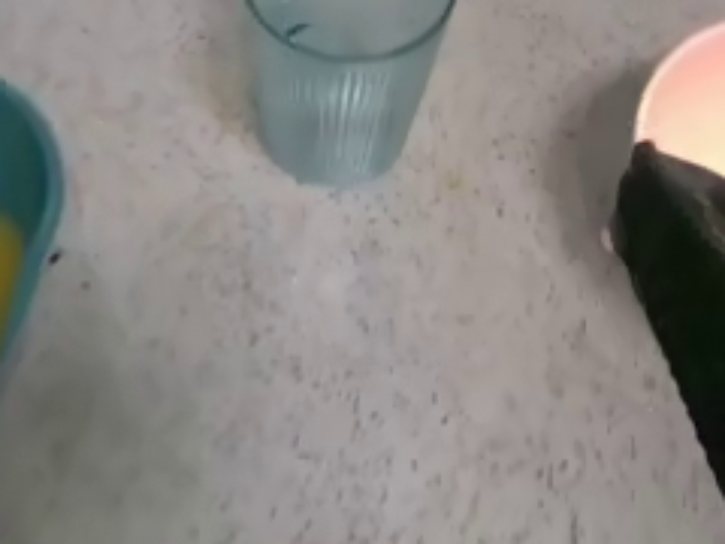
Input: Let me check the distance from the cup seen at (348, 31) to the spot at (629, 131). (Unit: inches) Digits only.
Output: 5.8
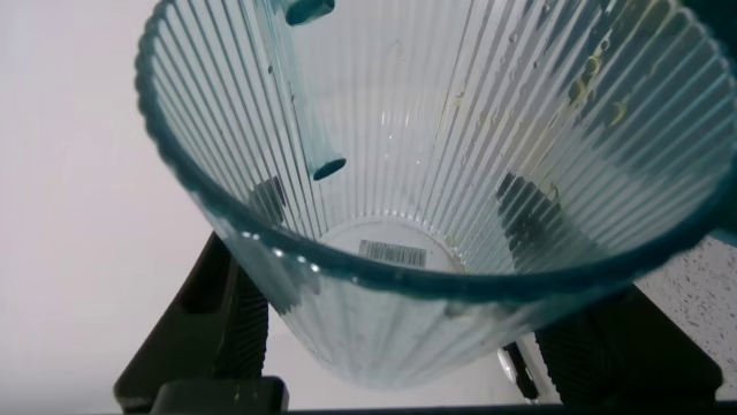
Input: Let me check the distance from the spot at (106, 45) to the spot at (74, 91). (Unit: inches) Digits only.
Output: 2.2
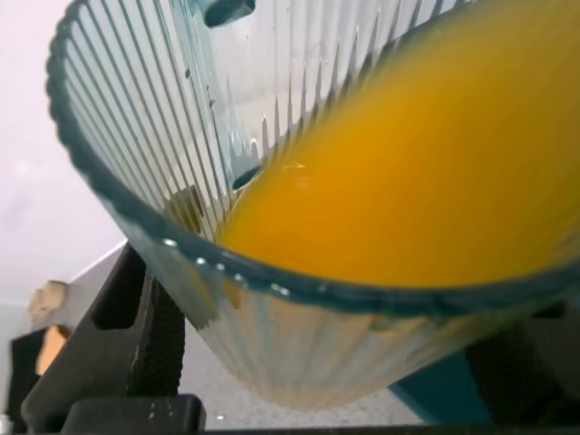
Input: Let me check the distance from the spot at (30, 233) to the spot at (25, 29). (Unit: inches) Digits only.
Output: 16.4
